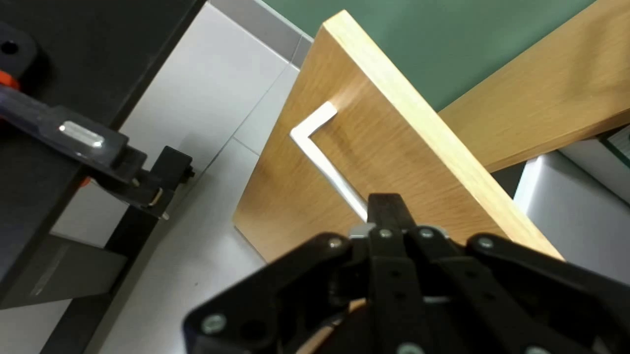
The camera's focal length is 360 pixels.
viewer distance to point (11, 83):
173 mm
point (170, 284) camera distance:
813 mm
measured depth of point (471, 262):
103 mm
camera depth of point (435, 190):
231 mm
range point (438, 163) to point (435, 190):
24 mm
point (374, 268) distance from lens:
99 mm
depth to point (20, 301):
331 mm
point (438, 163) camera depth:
215 mm
